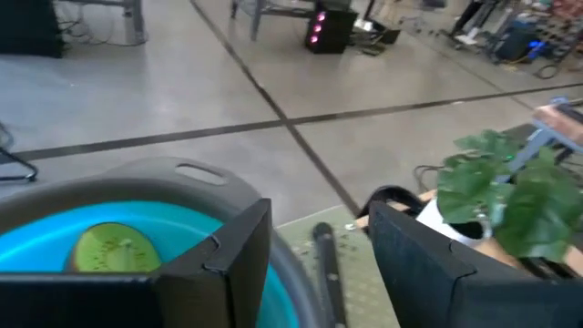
Q: To stretch a string straight from the camera to one object, which needs the shorter string, the green fruit @ (114, 249) or the potted plant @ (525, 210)?
A: the green fruit
Q: Going left to right through the image, is the potted plant the first of the potted plant and the green fruit @ (114, 249) you would count?
A: no
Q: Is the claim 'the potted plant is nearer the camera than the green fruit @ (114, 249)' false?
A: yes
Q: Which direction would be a mistaken instruction for sliding from the potted plant over to the green fruit @ (114, 249) in this image, left or right?
A: right
